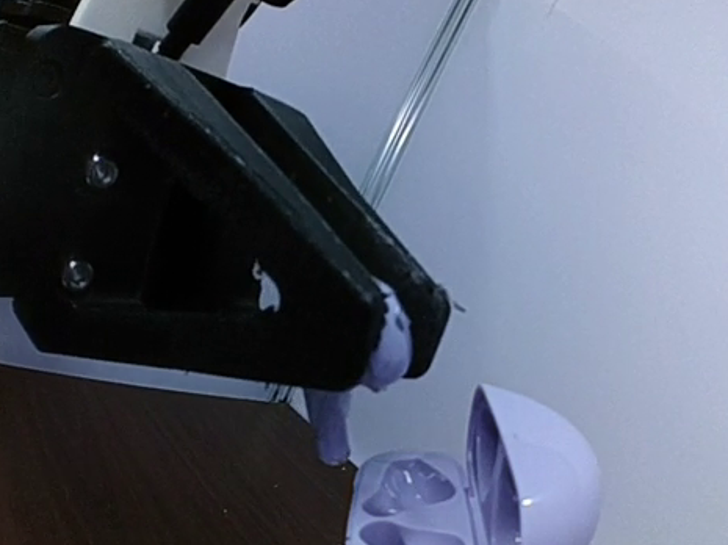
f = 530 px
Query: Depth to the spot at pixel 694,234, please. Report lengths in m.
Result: 0.576 m.
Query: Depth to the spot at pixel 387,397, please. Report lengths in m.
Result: 0.821 m.
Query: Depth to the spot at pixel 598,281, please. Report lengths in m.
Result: 0.647 m.
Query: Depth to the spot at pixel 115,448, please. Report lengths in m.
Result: 0.538 m.
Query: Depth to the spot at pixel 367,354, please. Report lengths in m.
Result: 0.073 m.
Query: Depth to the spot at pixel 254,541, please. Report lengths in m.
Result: 0.497 m.
